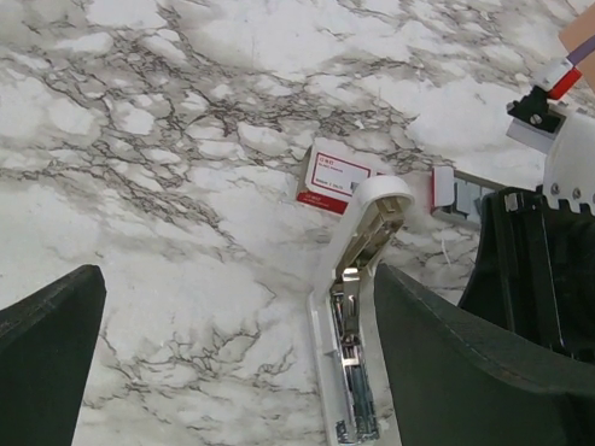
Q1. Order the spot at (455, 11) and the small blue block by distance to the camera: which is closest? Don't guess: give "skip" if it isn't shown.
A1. skip

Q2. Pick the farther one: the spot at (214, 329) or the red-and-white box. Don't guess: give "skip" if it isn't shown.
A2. red-and-white box

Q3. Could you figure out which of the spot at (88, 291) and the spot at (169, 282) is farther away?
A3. spot at (169, 282)

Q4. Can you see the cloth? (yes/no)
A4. No.

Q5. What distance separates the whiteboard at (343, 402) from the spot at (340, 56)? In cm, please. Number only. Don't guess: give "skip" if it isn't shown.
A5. skip

